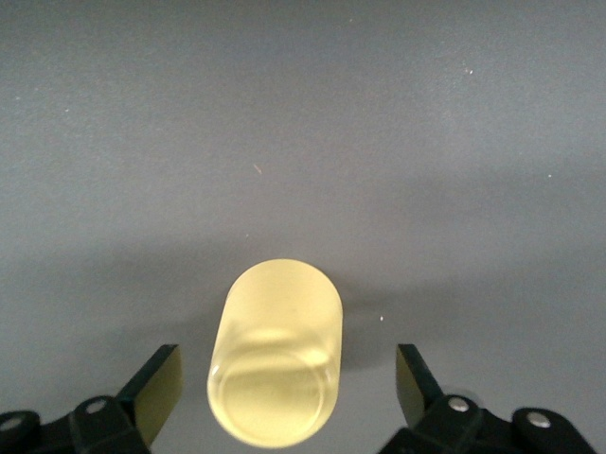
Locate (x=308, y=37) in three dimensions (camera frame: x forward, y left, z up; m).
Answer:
(0.208, -0.002, 0.109)

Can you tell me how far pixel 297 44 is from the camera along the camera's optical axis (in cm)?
20.8

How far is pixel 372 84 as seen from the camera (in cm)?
21.3

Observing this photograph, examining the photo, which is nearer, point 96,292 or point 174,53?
point 174,53

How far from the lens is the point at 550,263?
23.6 cm

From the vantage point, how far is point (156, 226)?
22.5 centimetres

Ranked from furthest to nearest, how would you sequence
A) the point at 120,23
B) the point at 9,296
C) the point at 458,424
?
the point at 9,296, the point at 120,23, the point at 458,424

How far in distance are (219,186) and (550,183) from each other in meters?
0.205

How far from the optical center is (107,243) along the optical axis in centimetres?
22.6

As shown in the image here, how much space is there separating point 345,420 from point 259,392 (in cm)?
12.7

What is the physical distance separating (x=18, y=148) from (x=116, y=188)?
61 millimetres

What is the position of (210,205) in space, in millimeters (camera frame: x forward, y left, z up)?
(224, 58, 14)

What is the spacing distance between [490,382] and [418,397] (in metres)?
0.168

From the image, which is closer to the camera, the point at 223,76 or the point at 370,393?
the point at 223,76

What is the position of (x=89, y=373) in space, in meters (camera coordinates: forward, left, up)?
(0.241, 0.144, -0.096)

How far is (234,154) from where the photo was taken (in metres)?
0.218

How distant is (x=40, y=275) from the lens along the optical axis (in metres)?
0.229

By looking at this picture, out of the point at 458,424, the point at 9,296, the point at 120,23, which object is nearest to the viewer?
the point at 458,424

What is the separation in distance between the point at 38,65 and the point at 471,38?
24.8 cm

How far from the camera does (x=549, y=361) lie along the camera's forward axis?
249 mm

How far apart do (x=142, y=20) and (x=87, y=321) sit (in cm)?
18.6

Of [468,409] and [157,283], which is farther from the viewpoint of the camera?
[157,283]

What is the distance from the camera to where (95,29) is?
20.4cm
